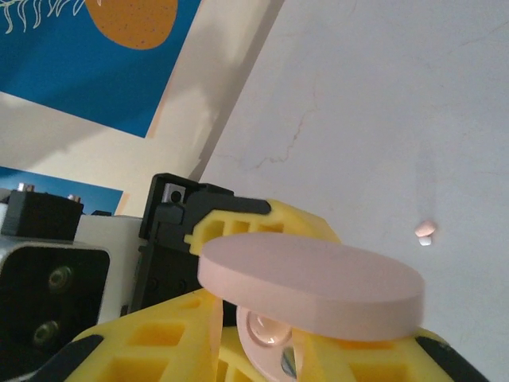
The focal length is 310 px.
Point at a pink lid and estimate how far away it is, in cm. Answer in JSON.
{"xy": [331, 290], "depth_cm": 6.4}
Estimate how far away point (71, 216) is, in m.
0.117
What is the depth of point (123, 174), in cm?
65.0
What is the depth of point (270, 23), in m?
0.636
